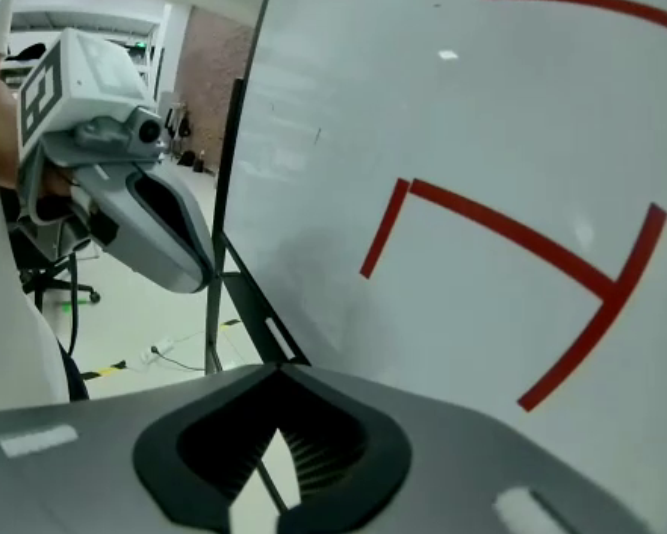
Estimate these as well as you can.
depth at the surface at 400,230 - 16.3 centimetres
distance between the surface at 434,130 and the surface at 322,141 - 11.1 centimetres
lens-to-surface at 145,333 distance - 86.9 centimetres
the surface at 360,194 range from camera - 18.3 centimetres
